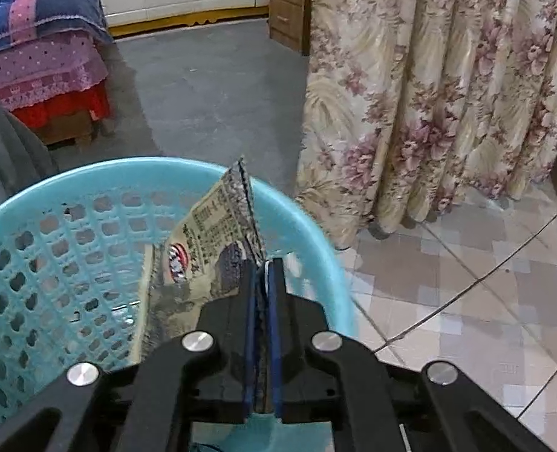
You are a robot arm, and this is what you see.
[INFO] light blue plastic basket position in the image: (28, 276)
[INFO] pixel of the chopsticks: not in this picture
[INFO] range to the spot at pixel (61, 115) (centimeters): 100
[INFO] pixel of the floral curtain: (451, 28)
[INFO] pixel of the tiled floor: (530, 319)
